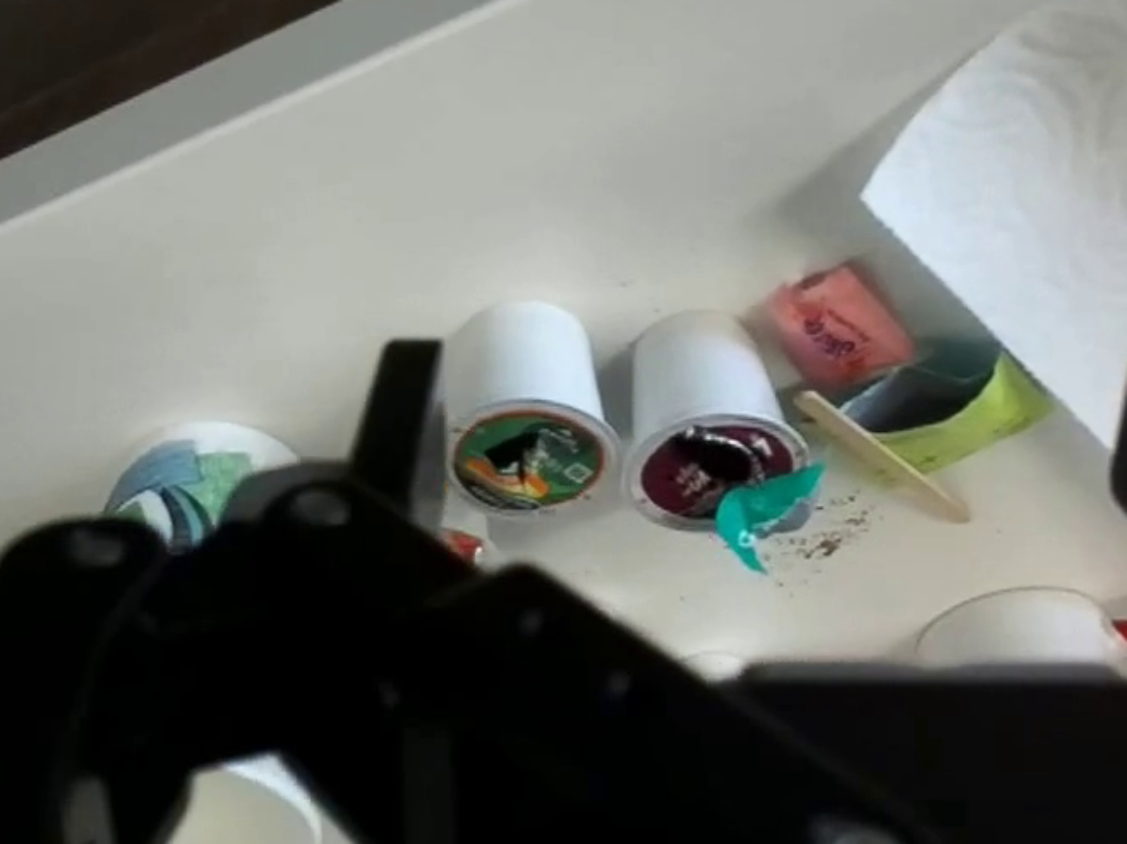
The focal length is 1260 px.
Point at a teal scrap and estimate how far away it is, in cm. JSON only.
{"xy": [769, 513], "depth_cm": 34.1}
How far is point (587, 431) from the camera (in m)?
0.33
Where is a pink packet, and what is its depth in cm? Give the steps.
Position in the image: (839, 323)
Edge pixels: (788, 361), (884, 297)
Apparent span = √((884 − 788)² + (361 − 297)²) = 115 px
True span ≈ 3.3 cm
Depth = focal length × true span ÷ apparent span = 1260 × 3.3 ÷ 115 = 36.2 cm
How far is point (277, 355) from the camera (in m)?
0.36
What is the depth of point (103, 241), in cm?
33.6
